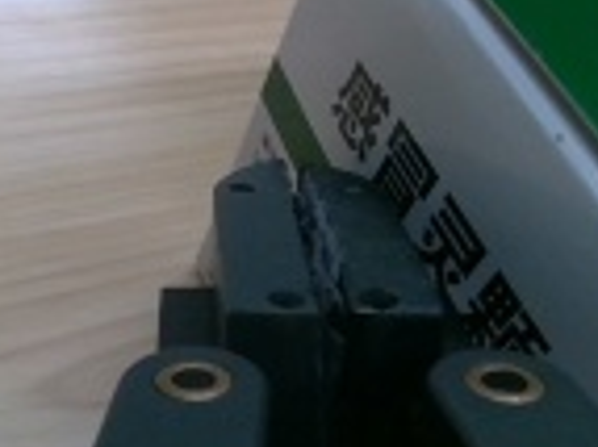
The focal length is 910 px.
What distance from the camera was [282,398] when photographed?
8.2 centimetres

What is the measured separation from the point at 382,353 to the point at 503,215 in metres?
0.018

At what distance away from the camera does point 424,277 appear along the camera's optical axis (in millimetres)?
88

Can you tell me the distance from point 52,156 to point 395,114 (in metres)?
0.077

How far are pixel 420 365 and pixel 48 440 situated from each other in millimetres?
63

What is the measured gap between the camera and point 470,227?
9.3cm

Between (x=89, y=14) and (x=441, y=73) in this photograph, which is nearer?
(x=441, y=73)

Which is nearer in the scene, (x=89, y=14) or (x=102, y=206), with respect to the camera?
(x=102, y=206)

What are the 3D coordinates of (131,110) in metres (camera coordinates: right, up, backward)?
(-0.032, 0.021, -0.168)

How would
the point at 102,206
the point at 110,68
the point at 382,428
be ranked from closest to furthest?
1. the point at 382,428
2. the point at 102,206
3. the point at 110,68

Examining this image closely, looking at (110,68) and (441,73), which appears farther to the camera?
(110,68)

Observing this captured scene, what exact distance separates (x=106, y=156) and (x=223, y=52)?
1.59 inches

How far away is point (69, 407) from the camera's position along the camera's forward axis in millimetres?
126

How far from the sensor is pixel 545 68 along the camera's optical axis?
0.278 feet

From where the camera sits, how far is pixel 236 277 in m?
0.086

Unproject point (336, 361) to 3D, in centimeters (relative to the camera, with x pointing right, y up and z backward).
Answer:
(0.3, -1.3, -8.4)

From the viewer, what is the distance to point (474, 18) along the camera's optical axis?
0.295 ft

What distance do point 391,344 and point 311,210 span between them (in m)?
0.025

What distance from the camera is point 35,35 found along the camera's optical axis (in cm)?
17.4

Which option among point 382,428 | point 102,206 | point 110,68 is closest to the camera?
point 382,428

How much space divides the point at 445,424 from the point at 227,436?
1.7 cm

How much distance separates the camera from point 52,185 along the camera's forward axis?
15.1 cm

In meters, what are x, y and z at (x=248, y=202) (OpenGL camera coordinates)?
(-0.006, 0.002, -0.102)
